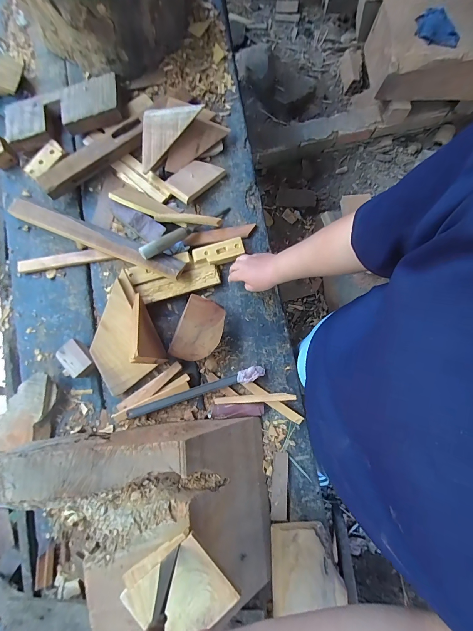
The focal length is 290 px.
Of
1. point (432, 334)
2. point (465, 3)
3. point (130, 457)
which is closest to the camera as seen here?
point (432, 334)

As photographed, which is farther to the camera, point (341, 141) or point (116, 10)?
point (341, 141)

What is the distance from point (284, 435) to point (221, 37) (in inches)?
40.52

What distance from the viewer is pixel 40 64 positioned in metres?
0.788

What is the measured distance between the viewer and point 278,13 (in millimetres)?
1483

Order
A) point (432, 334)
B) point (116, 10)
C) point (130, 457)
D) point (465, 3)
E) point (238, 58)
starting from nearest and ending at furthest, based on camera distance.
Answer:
point (432, 334) < point (130, 457) < point (116, 10) < point (465, 3) < point (238, 58)

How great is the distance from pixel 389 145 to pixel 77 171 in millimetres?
1322

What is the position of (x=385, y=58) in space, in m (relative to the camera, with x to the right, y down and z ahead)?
(0.544, -0.939, 1.052)

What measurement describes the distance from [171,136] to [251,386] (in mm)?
609

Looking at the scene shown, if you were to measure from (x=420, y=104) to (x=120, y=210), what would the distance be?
1296mm

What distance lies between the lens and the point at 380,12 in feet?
3.679

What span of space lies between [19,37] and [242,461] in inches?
49.02

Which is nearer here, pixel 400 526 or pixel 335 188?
pixel 400 526

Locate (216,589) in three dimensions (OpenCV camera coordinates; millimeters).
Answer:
(-31, 423, 445)

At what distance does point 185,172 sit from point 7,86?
53.2 cm

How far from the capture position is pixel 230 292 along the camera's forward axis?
69.2 centimetres

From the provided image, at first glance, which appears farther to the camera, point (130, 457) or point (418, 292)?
point (130, 457)

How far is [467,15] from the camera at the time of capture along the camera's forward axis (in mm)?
970

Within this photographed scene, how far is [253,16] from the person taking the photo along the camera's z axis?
1.489m

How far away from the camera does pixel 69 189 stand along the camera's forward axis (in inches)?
27.95

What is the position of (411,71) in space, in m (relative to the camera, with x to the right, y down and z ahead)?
(0.639, -0.892, 1.051)

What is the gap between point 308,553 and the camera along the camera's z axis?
0.562 metres

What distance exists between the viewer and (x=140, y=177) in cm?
71.7
